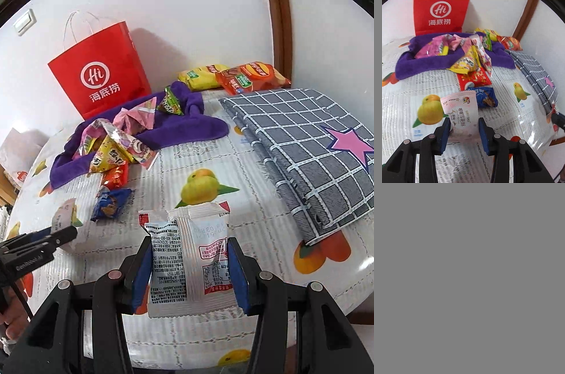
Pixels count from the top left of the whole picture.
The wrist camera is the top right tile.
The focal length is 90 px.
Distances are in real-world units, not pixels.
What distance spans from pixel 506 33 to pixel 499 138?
0.740 m

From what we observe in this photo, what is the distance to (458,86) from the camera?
7.61 inches

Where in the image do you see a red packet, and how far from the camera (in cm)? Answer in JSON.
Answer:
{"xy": [474, 78], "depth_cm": 19.1}

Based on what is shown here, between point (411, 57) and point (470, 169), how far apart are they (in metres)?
0.295

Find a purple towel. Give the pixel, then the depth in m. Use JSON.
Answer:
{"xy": [426, 64], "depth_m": 0.180}

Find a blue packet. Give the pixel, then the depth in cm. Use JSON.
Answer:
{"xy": [484, 98], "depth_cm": 17.0}

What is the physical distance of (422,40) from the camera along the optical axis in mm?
263

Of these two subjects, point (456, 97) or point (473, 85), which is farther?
point (473, 85)

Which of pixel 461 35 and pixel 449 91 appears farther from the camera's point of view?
pixel 461 35

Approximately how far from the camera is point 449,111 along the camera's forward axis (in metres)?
0.105

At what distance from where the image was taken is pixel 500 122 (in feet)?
0.536

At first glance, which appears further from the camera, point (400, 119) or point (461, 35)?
point (461, 35)

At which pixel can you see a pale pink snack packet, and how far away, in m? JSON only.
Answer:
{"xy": [462, 111], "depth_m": 0.107}

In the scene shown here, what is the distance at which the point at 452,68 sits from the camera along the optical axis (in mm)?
195

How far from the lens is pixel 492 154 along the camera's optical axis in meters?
0.061

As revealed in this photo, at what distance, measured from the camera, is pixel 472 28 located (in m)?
0.453

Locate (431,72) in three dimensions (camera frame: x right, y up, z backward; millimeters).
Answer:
(-105, 51, -196)

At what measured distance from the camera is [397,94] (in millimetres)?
137

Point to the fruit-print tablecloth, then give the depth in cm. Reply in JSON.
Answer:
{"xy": [395, 112], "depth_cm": 11.6}

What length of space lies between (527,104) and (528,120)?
0.051 meters

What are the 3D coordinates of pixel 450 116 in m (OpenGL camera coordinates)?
(-0.029, -0.031, -0.101)

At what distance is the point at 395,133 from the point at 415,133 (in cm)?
4.5
